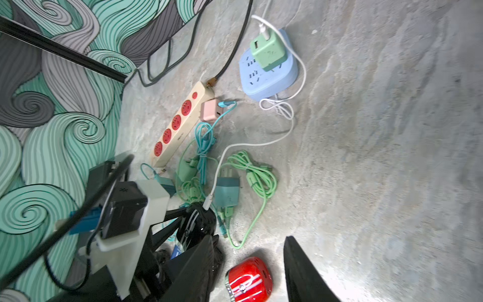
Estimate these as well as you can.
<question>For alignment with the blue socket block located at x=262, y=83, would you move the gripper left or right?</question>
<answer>right</answer>
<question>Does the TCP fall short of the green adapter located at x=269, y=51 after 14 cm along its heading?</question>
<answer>Yes.</answer>
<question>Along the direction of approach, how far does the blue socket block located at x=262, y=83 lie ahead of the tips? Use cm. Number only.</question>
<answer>25</answer>
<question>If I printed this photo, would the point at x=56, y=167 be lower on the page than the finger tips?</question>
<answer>No.</answer>
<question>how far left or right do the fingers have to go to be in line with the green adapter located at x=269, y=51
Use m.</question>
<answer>right: 0.03</answer>
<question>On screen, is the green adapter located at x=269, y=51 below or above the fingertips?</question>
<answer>Above.</answer>
